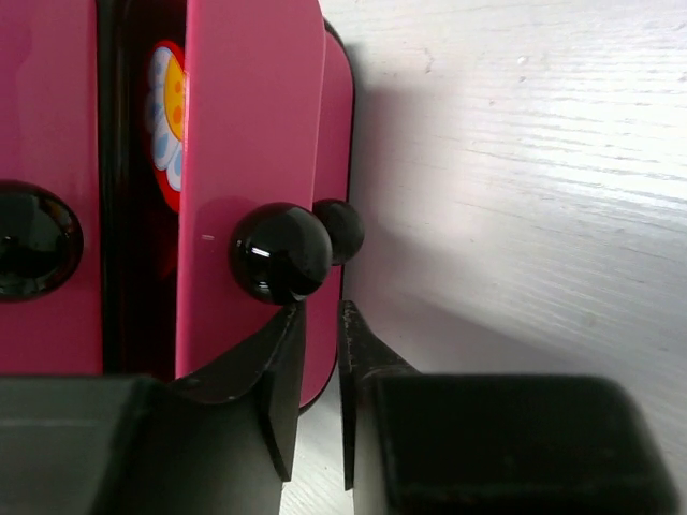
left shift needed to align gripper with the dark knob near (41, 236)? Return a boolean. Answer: true
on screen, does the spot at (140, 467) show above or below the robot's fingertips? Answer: below
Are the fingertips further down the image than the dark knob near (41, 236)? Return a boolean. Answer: true
